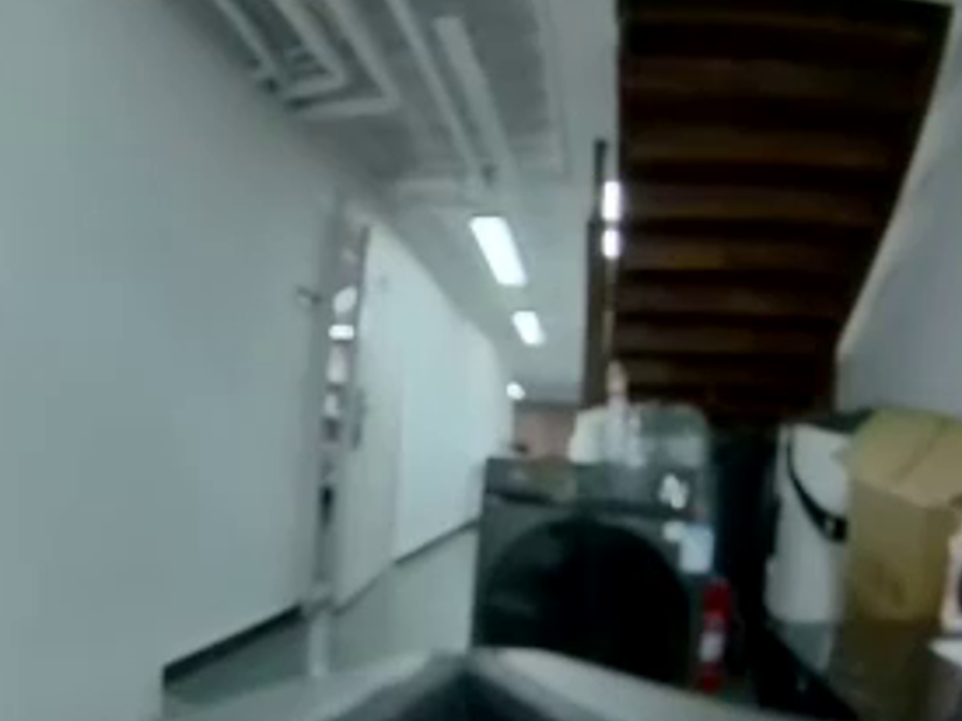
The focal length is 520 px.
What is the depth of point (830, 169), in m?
1.848
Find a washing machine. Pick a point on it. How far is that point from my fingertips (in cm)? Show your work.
Where the fingertips would meet: at (491, 640), depth ≈ 11.0 cm
Washing machine: at (557, 565), depth ≈ 137.5 cm
Ahead = object depth - fingertip depth = 137.5 - 11.0 = 126.5 cm
Right of the fingertips ≈ 27.0 cm
Down from the fingertips ≈ 40.0 cm
Straight-line distance = sqrt(ahead^2 + right^2 + down^2) = sqrt(126.5^2 + 27.0^2 + 40.0^2) = 135.4 cm
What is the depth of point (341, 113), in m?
2.053
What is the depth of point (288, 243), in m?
2.144
